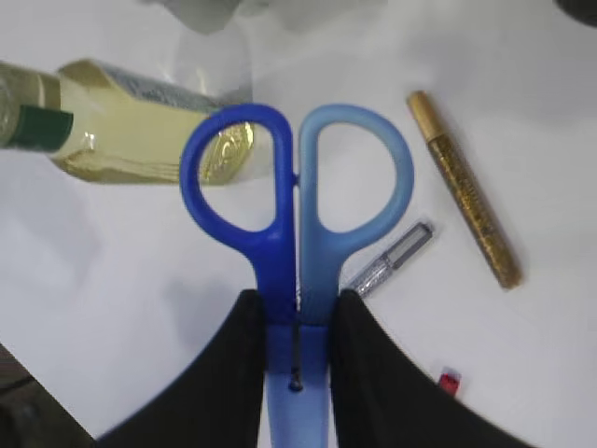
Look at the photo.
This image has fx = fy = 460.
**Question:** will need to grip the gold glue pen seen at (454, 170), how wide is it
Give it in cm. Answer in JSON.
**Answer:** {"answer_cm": 1.6}

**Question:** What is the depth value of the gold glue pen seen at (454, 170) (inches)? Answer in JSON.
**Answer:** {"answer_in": 10.9}

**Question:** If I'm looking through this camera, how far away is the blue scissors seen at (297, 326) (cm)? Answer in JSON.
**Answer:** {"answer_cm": 11.1}

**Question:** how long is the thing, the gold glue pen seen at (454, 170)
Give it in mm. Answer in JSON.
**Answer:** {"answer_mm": 130}

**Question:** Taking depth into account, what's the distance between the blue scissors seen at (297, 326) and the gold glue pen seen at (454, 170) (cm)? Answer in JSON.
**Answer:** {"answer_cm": 19.9}

